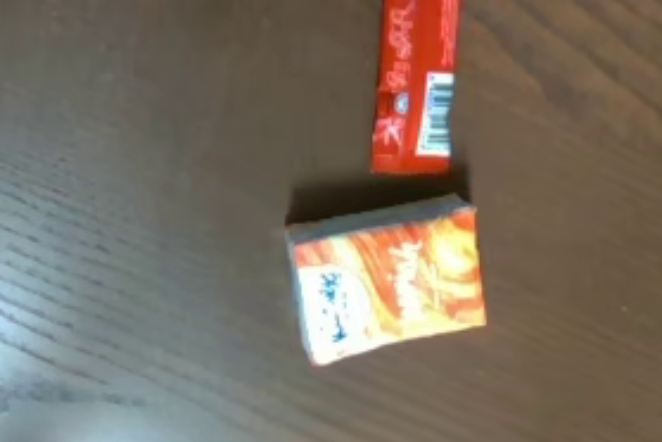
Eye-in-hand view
Question: Measure the width of the small orange box at column 387, row 262 from the image. (in cm)
Answer: About 5.2 cm, judging by the image.

Question: How long is the small orange box at column 387, row 262 in cm?
Answer: Roughly 7.3 cm at its longest.

Question: Find the distance between the small orange box at column 387, row 262 and the camera. (in cm)
Answer: 29.5 cm.

